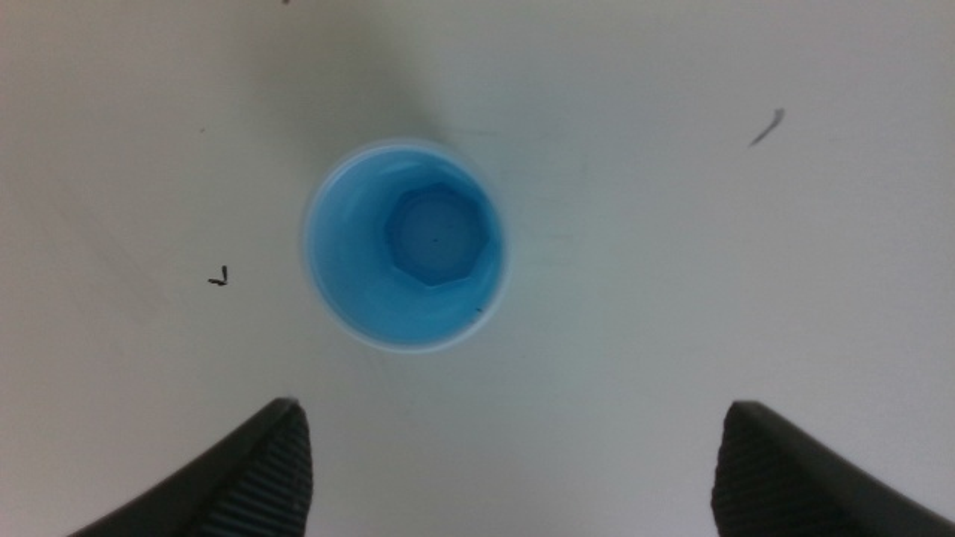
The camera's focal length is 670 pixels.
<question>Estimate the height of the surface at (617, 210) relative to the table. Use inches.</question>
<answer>0.0 inches</answer>
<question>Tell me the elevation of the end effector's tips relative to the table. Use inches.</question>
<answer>7.0 inches</answer>
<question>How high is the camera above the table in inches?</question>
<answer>11.5 inches</answer>
